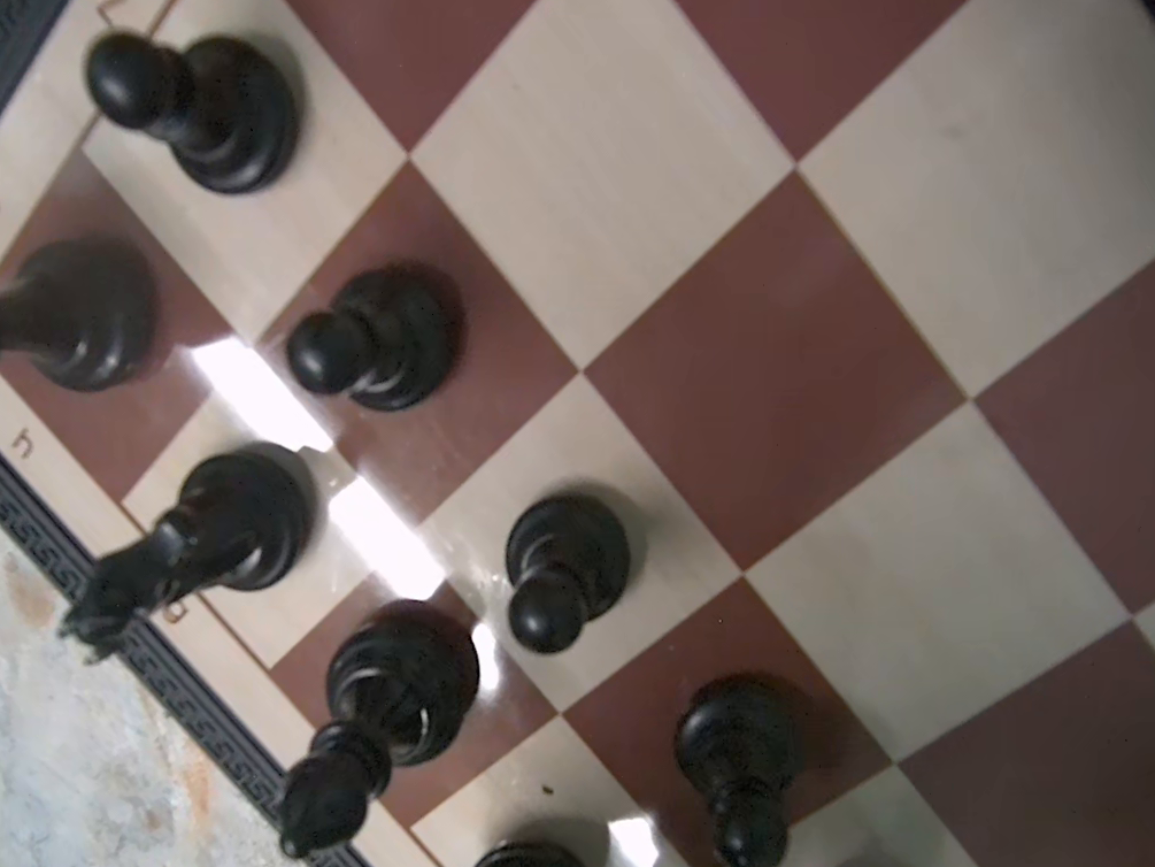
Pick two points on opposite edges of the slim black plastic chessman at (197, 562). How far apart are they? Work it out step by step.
Real size ≈ 3.5 cm
Endpoints: (98, 658), (299, 464)
Size in pixels = √((299 − 98)² + (658 − 464)²) = 279 px
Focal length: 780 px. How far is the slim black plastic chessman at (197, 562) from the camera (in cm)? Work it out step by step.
Distance from the camera = focal length × real size / size in pixels = 780 × 3.5 / 279 = 9.8 cm
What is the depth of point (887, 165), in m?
0.083
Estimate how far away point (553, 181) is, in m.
0.090
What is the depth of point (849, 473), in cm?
9.2
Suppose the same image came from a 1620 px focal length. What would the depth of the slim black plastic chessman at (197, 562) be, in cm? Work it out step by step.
Distance from the camera = focal length × real size / size in pixels = 1620 × 3.5 / 279 = 20.3 cm
